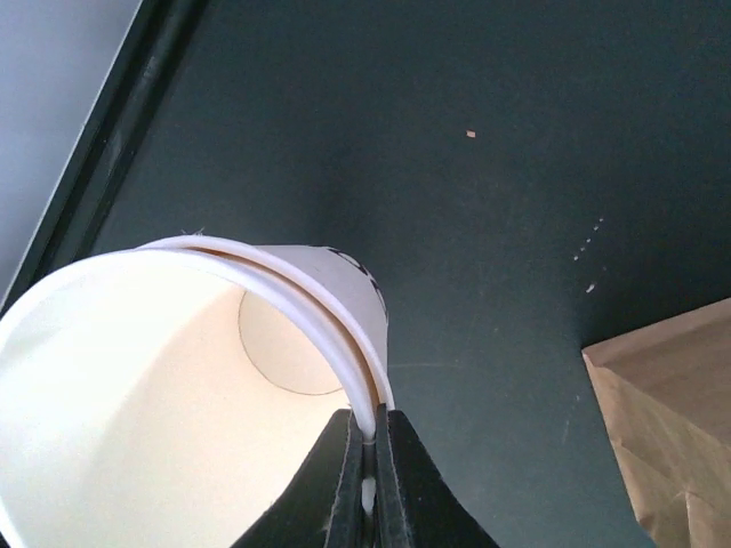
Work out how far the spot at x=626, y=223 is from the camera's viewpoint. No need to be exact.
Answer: 26 centimeters
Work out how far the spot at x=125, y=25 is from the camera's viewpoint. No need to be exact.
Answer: 28 centimeters
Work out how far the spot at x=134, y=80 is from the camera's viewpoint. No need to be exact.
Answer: 27 centimeters
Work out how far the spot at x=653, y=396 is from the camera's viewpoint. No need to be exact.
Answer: 20 centimeters
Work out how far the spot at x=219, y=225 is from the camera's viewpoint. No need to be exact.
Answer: 27 centimeters
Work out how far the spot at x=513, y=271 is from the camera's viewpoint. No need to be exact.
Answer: 27 centimeters
